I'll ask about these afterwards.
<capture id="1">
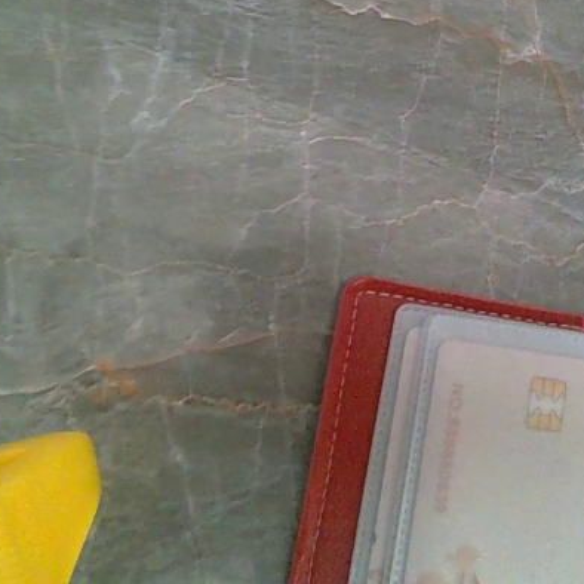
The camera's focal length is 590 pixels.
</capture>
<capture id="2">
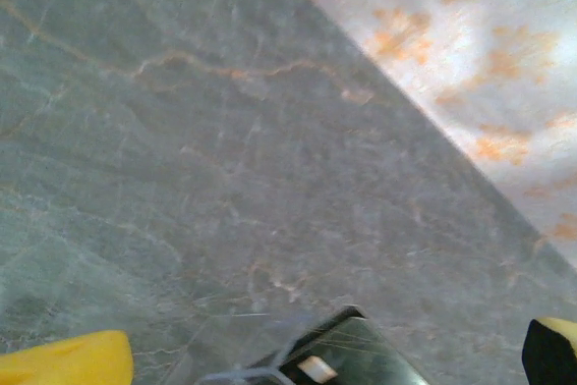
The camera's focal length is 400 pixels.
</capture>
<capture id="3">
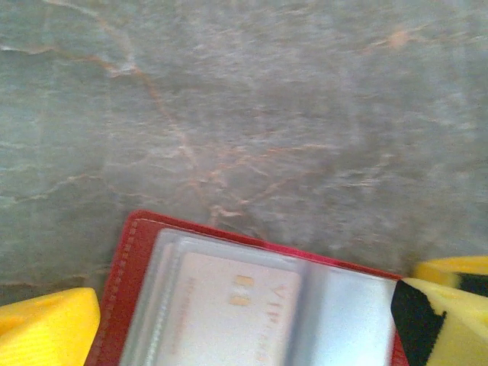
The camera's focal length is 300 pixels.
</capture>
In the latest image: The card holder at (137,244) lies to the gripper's left.
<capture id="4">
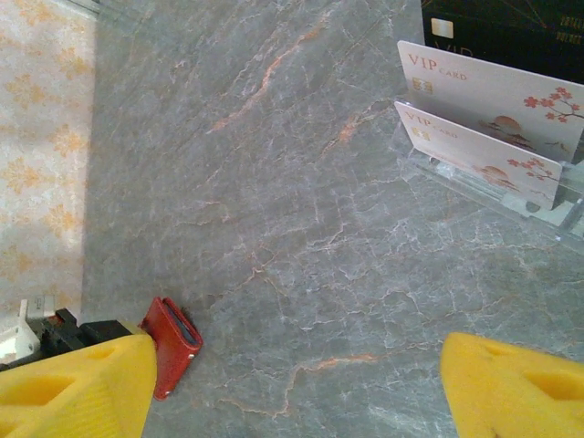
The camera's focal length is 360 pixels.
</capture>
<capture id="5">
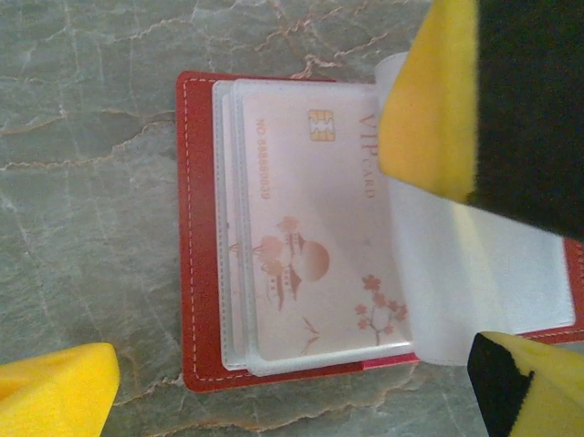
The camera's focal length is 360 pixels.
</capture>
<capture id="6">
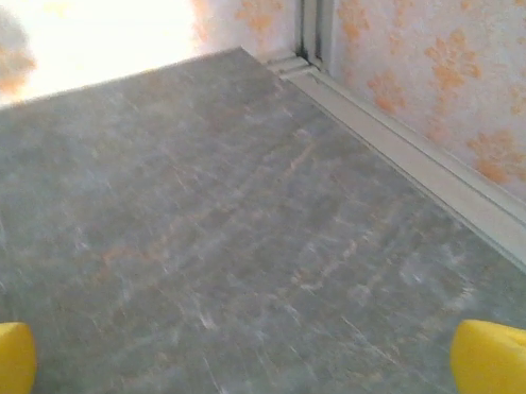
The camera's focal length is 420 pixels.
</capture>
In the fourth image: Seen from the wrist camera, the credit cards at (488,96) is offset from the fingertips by 8.6 cm right.
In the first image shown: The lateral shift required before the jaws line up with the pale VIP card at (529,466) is 3.4 cm right.
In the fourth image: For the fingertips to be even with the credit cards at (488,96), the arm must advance 9.8 cm.
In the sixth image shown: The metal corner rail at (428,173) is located 27.3 cm from the end effector's fingertips.
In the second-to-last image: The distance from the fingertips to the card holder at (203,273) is 3.9 cm.
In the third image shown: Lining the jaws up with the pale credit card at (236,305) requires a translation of 0.3 cm left and 2.1 cm down.
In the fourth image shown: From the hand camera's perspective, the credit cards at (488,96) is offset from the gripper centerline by 5.1 cm up.
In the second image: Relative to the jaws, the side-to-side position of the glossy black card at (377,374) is 1.9 cm right.
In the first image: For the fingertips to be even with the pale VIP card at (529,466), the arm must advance 2.7 cm.
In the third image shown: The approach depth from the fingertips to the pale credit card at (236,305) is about 1.5 cm.
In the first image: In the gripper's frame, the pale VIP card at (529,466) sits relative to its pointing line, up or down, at 3.4 cm down.
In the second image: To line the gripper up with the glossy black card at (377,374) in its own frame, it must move 5.1 cm down.
